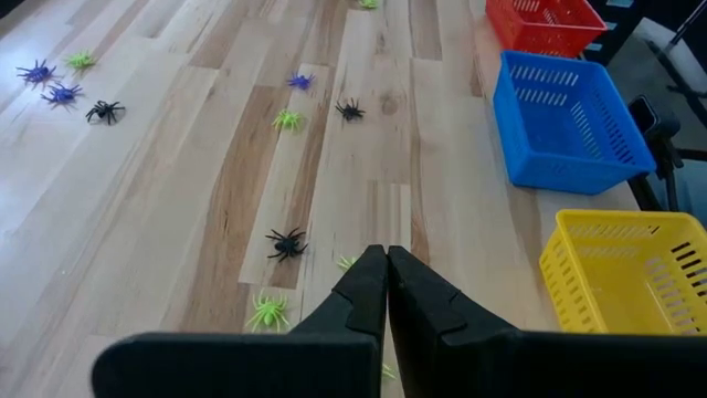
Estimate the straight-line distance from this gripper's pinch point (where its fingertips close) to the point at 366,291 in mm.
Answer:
37

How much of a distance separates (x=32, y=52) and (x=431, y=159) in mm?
460

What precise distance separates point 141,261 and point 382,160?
8.84 inches

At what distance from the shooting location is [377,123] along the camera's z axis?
1.259 feet

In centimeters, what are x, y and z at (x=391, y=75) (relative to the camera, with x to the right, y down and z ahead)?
(4.3, -15.4, 43.4)

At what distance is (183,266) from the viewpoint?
274 mm

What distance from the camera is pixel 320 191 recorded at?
32.6 centimetres

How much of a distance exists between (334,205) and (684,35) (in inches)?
129.00

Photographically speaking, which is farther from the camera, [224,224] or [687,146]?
[687,146]

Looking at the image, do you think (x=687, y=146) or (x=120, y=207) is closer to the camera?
(x=120, y=207)

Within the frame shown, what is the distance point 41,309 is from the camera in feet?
0.811

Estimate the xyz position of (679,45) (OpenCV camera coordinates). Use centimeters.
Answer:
(217.6, -105.2, 238.4)

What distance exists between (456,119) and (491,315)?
0.364 m

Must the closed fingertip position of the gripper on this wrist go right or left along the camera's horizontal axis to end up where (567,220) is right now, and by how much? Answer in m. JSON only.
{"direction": "right", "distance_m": 0.148}

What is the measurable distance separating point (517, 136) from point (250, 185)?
0.247m

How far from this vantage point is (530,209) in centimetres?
33.5

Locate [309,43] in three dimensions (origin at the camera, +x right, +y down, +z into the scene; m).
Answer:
(-0.059, -0.203, 0.457)

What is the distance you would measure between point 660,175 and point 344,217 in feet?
1.035

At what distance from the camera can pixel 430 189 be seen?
33.8 cm

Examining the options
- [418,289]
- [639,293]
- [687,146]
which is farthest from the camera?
[687,146]

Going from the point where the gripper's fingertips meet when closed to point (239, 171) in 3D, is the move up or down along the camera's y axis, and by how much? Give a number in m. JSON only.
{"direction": "up", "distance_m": 0.047}

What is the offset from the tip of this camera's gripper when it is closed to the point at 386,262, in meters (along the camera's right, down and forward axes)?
(-0.003, -0.004, -0.019)

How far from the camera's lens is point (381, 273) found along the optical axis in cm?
8.3

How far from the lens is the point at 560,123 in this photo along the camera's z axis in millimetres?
410

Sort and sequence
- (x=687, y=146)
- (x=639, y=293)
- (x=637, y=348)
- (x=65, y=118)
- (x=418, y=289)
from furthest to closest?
(x=687, y=146) > (x=65, y=118) > (x=639, y=293) > (x=418, y=289) > (x=637, y=348)

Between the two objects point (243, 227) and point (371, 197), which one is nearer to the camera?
point (243, 227)

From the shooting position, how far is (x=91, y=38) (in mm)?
426
